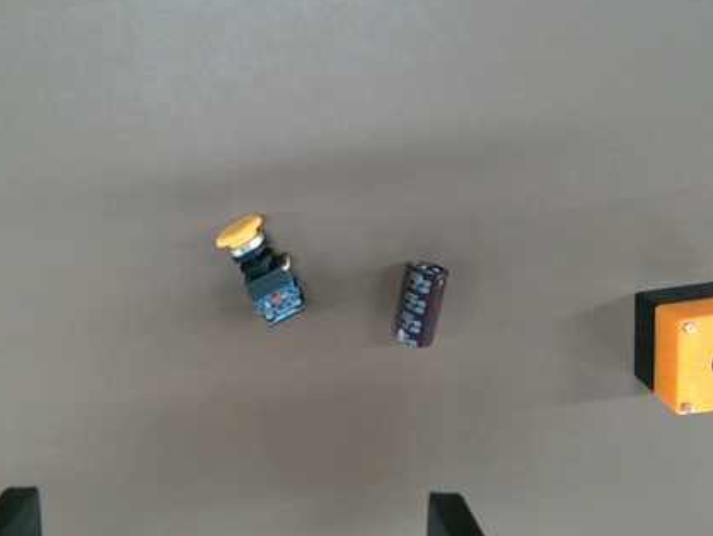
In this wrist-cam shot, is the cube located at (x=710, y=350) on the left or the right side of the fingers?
My answer: right.
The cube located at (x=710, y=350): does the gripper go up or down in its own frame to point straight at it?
You'd move down.
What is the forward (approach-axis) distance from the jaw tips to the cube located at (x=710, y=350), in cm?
Around 30.4 centimeters to go.
